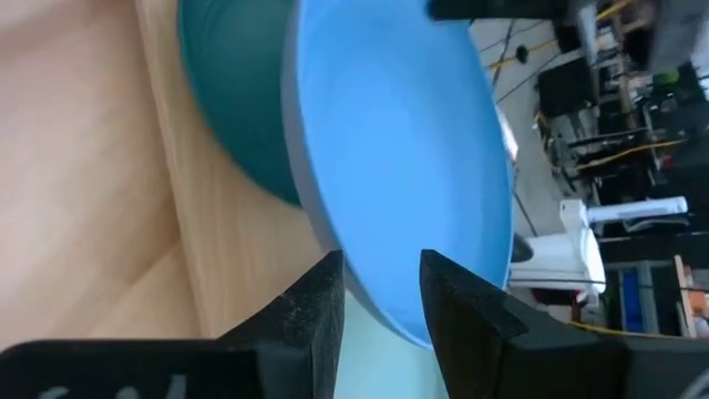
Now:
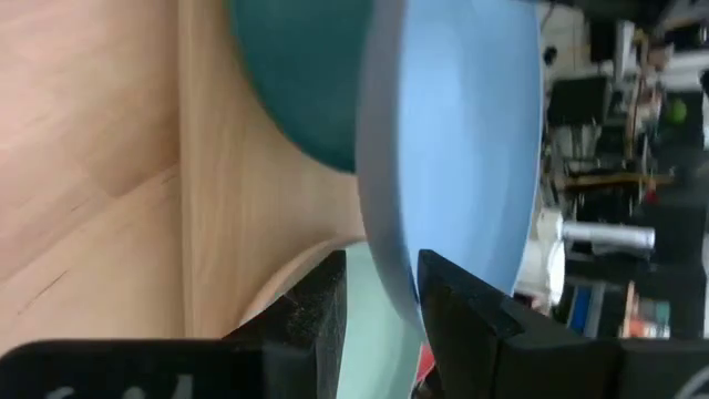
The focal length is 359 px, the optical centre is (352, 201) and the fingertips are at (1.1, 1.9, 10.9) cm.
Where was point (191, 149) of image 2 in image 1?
[189, 224]
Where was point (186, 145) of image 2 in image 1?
[184, 222]
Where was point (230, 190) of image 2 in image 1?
[232, 255]
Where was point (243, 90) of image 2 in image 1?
[226, 165]
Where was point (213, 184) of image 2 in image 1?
[215, 252]
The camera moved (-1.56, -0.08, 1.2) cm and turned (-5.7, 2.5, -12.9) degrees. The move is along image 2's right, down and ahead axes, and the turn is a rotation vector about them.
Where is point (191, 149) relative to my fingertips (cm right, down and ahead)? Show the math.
In image 1: (189, 224)
Lens distortion: small
Corrected for the turn = (189, 224) rotated by (5.7, -2.5, 12.9) degrees = (172, 149)
Disparity in x = 172 - 191 = -19 px
Pixels from centre = 172 - 352 = -180 px
Depth = (focal length * move right - pixels from centre * move ahead) / disparity = (359 * (-1.56) - (-180) * 1.2) / (-19) = (-560.04 - (-216)) / (-19) = -344.04 / (-19) = 18.1 cm
Right of the camera = (x - centre x) * depth / focal length = (191 - 352) * 18.1 / 359 = -8.1 cm
Down from the camera = (y - centre y) * depth / focal length = (149 - 201) * 18.1 / 359 = -2.6 cm
From the fingertips = (right, down, depth) - fingertips = (-8.1, -2.6, 18.1) - (1.1, 1.9, 10.9) = (-9.2, -4.5, 7.2) cm
Between the fingers? no
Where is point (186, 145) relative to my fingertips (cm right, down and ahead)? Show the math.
In image 1: (184, 222)
Lens distortion: small
Corrected for the turn = (184, 222) rotated by (5.7, -2.5, 12.9) degrees = (167, 146)
Disparity in x = 167 - 186 = -19 px
Pixels from centre = 167 - 352 = -185 px
Depth = (focal length * move right - pixels from centre * move ahead) / disparity = (359 * (-1.56) - (-185) * 1.2) / (-19) = (-560.04 - (-222)) / (-19) = -338.04 / (-19) = 17.8 cm
Right of the camera = (x - centre x) * depth / focal length = (186 - 352) * 17.8 / 359 = -8.2 cm
Down from the camera = (y - centre y) * depth / focal length = (145 - 201) * 17.8 / 359 = -2.8 cm
From the fingertips = (right, down, depth) - fingertips = (-8.2, -2.8, 17.8) - (1.1, 1.9, 10.9) = (-9.3, -4.7, 6.9) cm
Between the fingers? no
